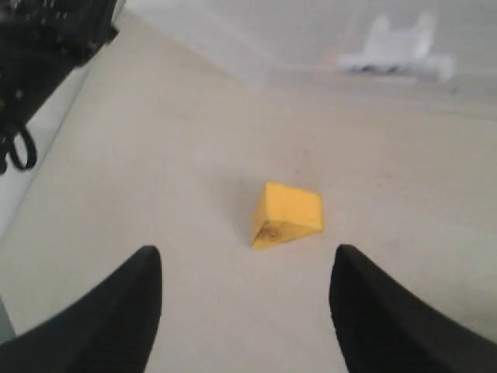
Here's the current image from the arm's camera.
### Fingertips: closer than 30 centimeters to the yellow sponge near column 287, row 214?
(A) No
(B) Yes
B

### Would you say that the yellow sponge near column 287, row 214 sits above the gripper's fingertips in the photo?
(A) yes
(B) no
A

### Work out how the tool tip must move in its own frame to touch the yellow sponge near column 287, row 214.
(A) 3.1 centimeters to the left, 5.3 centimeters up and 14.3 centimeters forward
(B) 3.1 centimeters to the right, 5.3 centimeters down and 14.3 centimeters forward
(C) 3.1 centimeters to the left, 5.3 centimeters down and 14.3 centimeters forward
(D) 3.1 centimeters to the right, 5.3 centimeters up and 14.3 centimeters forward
B

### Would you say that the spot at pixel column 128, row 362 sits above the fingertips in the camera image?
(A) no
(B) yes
A

